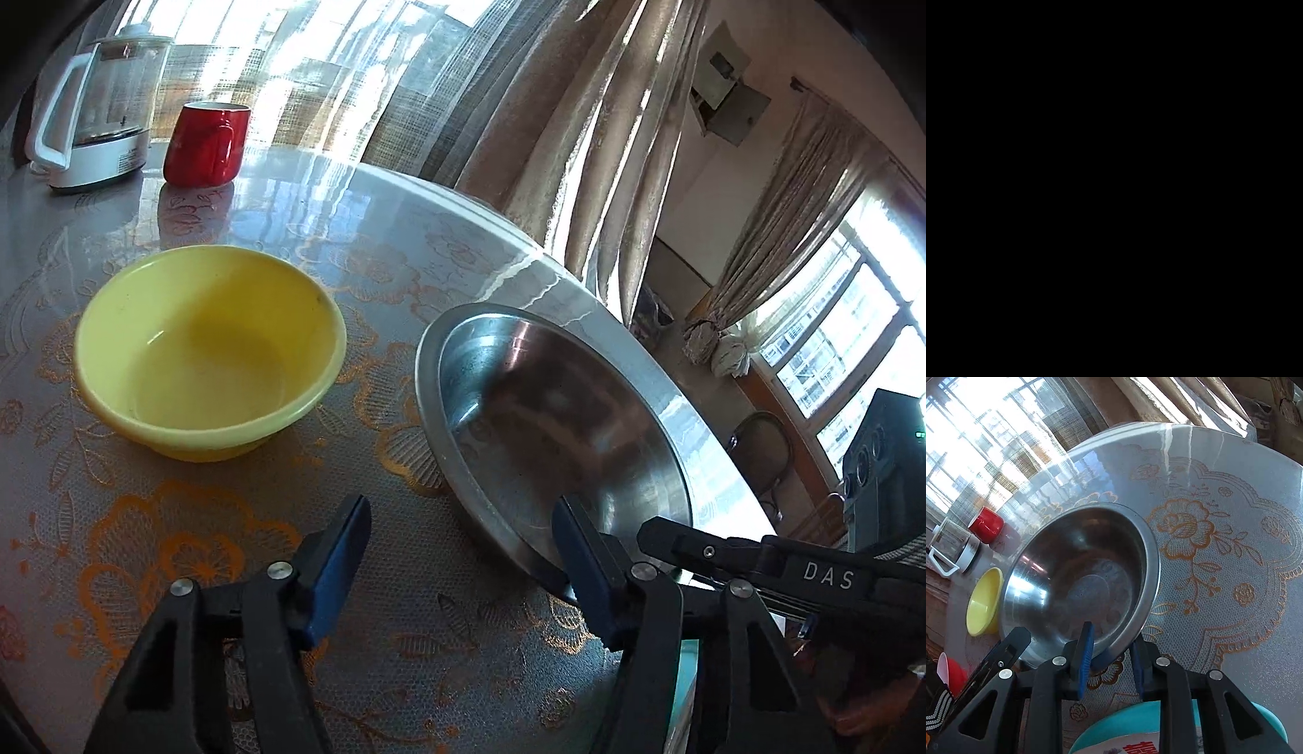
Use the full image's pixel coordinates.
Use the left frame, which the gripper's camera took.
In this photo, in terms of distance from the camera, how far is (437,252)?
36.2 centimetres

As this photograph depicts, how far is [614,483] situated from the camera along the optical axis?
0.199 meters

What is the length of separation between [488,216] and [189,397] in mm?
644

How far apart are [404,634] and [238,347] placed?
0.476 ft

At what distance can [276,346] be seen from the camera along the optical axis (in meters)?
0.151

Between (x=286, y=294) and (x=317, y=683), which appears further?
(x=286, y=294)

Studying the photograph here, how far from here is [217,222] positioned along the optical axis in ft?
0.697

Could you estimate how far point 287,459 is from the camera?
13.3 centimetres

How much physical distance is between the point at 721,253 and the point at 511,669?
240.1 cm

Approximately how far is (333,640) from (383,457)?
0.084 m

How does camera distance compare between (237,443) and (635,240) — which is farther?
(635,240)

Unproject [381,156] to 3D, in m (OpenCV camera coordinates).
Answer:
(-0.204, -0.650, 0.748)

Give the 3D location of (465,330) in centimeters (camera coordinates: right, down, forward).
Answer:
(0.3, -3.7, 17.6)

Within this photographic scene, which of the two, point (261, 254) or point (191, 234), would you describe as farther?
point (191, 234)

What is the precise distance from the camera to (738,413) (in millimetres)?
1627

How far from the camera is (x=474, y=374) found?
196 millimetres

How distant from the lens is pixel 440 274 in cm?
32.2

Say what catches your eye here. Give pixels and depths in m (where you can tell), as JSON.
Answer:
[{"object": "lace-patterned table", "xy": [174, 551]}, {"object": "shallow yellow plastic bowl", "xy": [211, 352], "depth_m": 0.138}, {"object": "round stainless-steel bowl", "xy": [550, 430], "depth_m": 0.217}]
